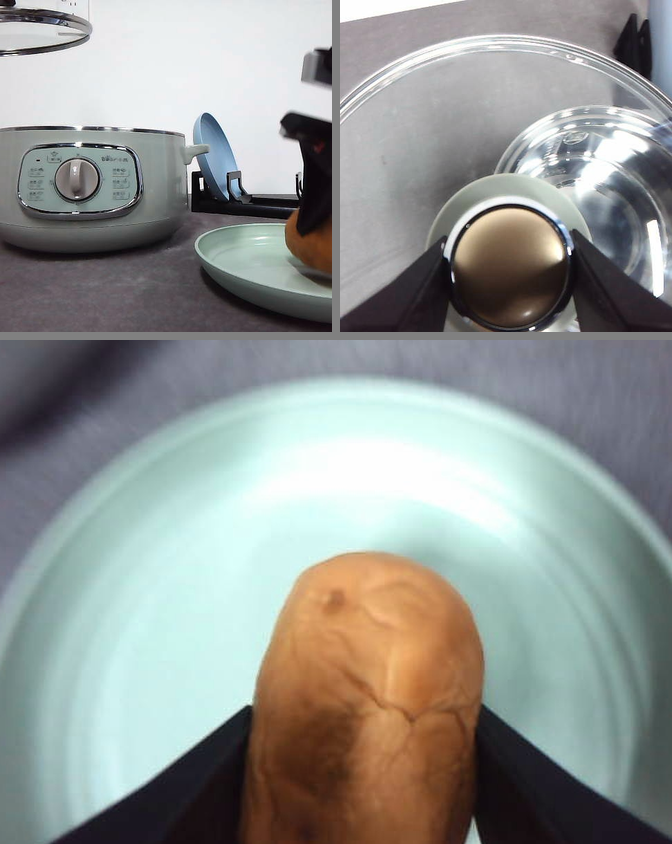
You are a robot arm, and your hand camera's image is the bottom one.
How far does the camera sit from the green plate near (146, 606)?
17.8 cm
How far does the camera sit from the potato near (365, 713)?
10.0 cm
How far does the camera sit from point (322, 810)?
9.4 cm
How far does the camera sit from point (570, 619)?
15.2 cm
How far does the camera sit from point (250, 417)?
16.7 cm
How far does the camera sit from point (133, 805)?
8.2 cm
